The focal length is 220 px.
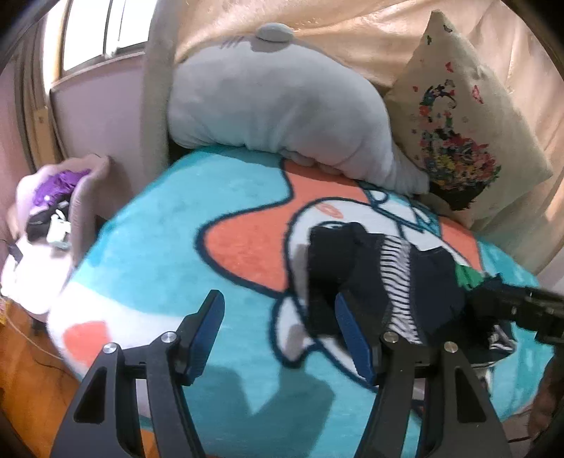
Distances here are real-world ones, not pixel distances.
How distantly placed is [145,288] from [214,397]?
10.3 cm

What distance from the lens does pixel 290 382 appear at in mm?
131

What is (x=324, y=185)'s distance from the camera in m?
0.308

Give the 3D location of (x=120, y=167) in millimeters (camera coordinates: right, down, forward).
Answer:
(-566, -251, 582)

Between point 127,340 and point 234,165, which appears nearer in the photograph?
point 127,340

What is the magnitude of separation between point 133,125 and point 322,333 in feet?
2.209

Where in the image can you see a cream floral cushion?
[454, 116]

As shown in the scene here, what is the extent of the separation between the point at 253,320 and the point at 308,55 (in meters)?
0.301

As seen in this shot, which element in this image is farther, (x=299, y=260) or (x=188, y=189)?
(x=188, y=189)

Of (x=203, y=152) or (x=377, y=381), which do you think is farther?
(x=203, y=152)

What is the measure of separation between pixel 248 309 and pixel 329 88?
0.849 feet

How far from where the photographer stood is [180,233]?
195mm

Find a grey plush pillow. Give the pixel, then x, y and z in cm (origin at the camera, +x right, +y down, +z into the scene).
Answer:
[275,102], at (-0.7, -16.7, 22.8)

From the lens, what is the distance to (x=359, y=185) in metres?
0.331

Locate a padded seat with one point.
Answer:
(84, 197)

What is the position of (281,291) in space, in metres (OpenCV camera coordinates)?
(0.001, 0.045, 0.179)

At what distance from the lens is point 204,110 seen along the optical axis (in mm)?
250

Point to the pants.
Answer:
[356, 267]

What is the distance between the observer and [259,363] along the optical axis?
0.138 meters

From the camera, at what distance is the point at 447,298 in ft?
0.601

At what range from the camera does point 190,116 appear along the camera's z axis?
262 millimetres
